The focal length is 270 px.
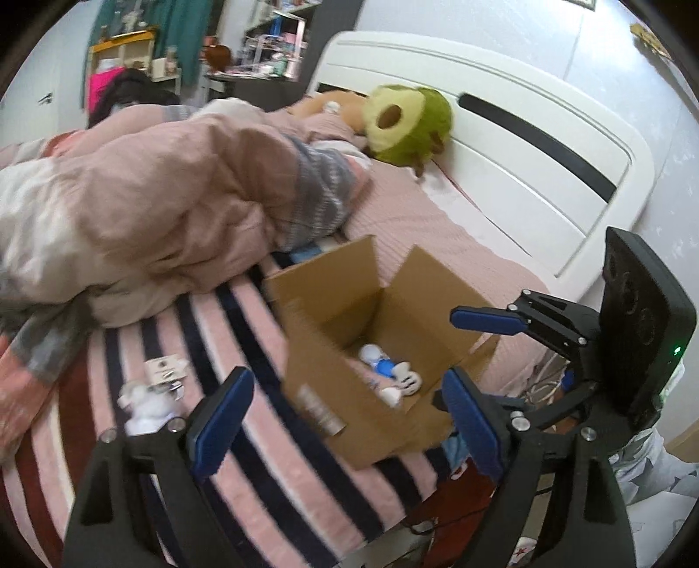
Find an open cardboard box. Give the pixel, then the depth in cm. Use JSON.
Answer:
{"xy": [350, 406], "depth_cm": 19.3}

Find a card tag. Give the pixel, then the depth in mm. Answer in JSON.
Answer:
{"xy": [166, 365], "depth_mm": 287}

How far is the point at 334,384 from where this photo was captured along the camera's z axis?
19.6cm

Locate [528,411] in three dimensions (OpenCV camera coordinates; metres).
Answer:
(0.099, 0.064, 0.113)

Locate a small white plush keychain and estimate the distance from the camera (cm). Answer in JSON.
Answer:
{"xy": [144, 402], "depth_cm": 20.6}

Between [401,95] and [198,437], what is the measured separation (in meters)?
0.814

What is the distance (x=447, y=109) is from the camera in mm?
539

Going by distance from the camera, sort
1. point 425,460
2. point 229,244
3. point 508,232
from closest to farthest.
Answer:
point 425,460 → point 229,244 → point 508,232

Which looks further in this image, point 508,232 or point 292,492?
point 508,232

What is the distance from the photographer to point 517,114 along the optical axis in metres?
0.493

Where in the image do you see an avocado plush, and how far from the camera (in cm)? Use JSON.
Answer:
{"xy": [406, 122], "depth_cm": 57.5}

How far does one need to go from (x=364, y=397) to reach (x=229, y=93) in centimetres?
155.9

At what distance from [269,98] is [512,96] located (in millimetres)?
1130

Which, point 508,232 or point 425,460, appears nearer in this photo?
point 425,460

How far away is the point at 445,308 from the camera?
0.295m

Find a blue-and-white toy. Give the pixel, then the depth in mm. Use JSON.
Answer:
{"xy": [387, 371], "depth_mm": 356}

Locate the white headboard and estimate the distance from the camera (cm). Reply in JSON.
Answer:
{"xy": [503, 144], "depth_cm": 56.1}

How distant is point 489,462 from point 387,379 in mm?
280

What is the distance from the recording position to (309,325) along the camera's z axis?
0.609ft

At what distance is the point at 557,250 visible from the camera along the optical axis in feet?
1.726

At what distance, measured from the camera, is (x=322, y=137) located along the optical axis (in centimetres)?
56.4

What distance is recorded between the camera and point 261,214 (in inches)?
16.14

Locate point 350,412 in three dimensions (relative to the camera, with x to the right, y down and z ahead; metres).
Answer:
(0.002, 0.092, 0.198)
